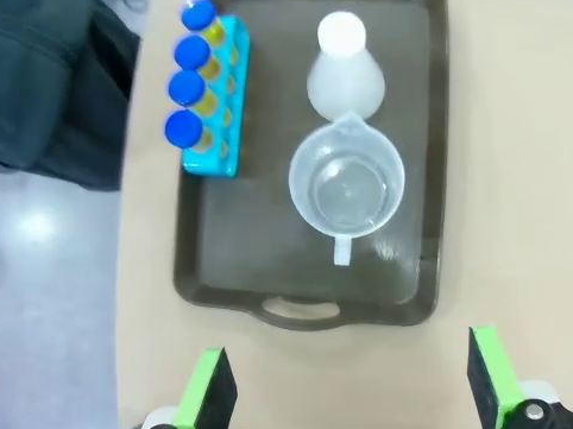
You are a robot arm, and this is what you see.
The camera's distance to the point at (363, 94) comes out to 0.414 metres.
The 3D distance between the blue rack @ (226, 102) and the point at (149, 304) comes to 0.256 metres.
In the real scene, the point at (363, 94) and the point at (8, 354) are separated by 1.901 metres, point to point.
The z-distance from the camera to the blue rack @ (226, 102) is 0.441 metres.
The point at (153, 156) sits 0.508 metres from the camera.
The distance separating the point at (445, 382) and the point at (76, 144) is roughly 0.643 metres.
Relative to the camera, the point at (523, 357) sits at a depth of 0.425 metres.
